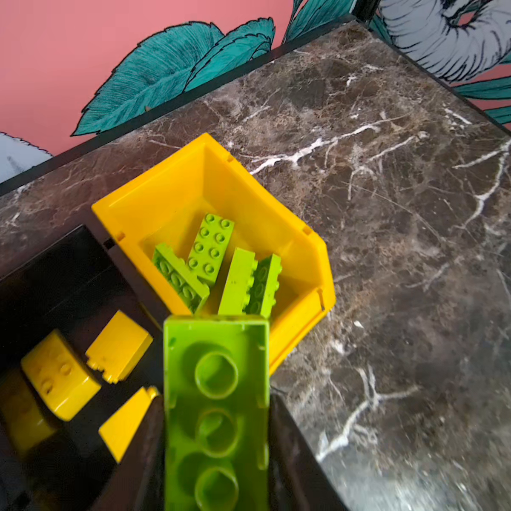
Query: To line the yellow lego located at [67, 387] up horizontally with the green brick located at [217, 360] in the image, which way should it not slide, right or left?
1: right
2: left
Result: 2: left
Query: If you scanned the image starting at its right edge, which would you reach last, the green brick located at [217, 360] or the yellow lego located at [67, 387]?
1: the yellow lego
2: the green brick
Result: 1: the yellow lego
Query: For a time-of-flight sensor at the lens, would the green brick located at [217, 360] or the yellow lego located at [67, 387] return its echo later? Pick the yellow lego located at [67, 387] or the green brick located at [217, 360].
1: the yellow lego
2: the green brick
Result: 1: the yellow lego
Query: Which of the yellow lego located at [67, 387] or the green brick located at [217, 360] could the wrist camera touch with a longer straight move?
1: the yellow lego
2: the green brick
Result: 1: the yellow lego
